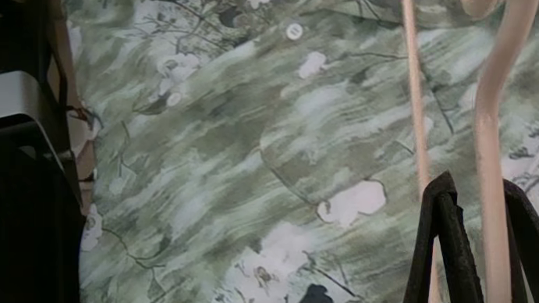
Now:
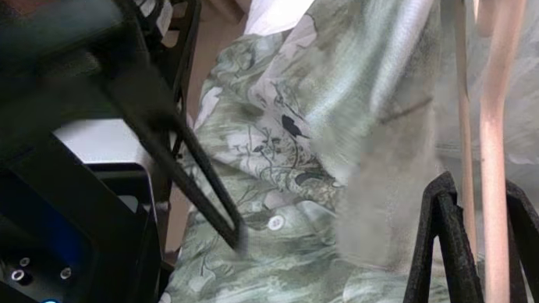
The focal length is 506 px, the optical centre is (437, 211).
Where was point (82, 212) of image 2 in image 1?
out of view
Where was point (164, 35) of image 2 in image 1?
out of view
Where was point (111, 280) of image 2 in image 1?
[30, 218]
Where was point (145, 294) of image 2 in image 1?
[73, 232]
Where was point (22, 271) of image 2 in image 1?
out of view
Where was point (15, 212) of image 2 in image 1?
out of view
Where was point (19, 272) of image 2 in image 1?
out of view
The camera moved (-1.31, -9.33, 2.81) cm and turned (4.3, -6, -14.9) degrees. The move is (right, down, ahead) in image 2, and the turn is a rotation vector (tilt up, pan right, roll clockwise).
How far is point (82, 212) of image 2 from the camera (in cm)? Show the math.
Match in image 1: out of view, so can't triangulate
Depth ≈ 35.8 cm
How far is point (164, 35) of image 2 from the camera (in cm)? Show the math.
Match in image 1: out of view, so can't triangulate
Depth ≈ 54.8 cm
